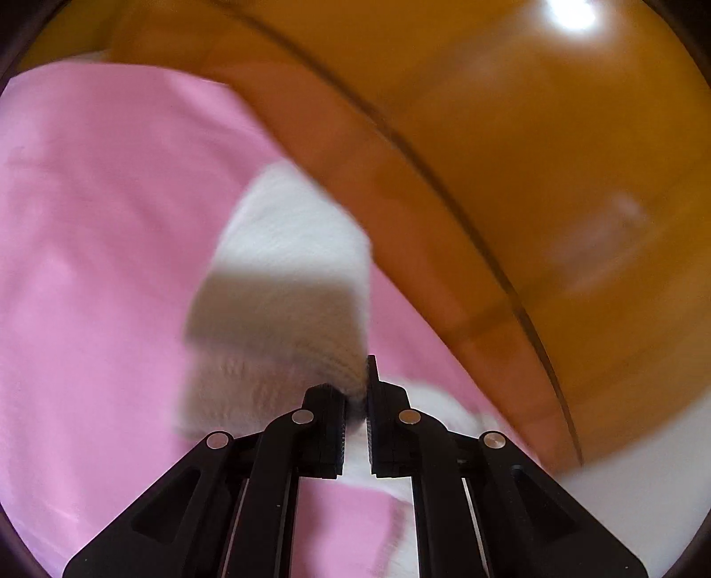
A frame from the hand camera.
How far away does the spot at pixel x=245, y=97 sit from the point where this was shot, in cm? Estimated at 34.2 centimeters.
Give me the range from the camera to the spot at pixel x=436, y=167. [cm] Around 35.1 centimeters.
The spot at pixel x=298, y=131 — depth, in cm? About 36.8 centimeters from the camera.
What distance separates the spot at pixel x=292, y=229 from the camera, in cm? 15.8 centimeters or so.
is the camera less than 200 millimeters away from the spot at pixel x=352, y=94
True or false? false
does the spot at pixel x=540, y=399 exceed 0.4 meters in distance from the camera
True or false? true
